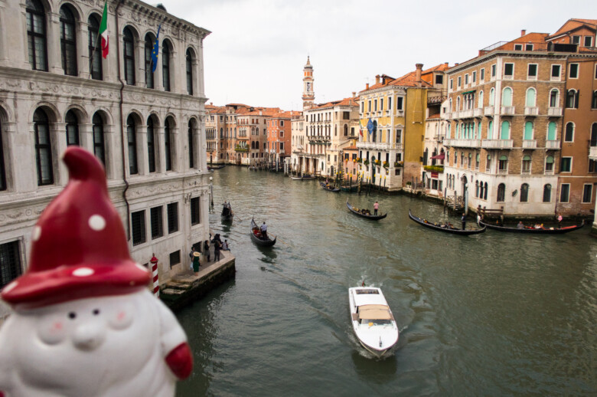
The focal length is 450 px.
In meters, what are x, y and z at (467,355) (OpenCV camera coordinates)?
(4.63, 4.32, 12.40)

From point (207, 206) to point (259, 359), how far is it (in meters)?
6.77

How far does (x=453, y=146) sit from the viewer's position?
34.6 metres

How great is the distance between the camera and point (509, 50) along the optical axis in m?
27.5

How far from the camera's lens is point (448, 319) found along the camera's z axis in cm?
1456

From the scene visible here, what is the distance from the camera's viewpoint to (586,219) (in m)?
27.5

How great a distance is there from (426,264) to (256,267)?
24.7 ft

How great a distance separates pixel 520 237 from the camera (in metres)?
24.5

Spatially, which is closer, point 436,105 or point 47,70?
point 47,70

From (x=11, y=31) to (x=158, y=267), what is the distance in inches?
302

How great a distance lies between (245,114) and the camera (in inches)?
3095

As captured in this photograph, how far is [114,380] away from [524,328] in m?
13.9

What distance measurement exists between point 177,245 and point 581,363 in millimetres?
12433

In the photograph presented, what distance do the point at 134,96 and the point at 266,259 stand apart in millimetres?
10085

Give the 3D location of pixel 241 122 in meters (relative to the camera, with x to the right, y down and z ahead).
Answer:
(-9.95, -13.29, 78.88)

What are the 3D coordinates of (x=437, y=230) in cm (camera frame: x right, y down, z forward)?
(801, 183, 2605)

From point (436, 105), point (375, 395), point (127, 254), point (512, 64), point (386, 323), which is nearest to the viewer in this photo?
point (127, 254)

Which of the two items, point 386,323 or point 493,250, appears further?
point 493,250

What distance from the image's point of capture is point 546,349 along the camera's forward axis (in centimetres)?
1273

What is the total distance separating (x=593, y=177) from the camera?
28156mm

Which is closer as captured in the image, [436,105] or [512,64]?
[512,64]

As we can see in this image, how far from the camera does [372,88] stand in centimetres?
4672

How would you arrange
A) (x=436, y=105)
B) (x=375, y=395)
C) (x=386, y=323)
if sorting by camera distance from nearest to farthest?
(x=375, y=395), (x=386, y=323), (x=436, y=105)
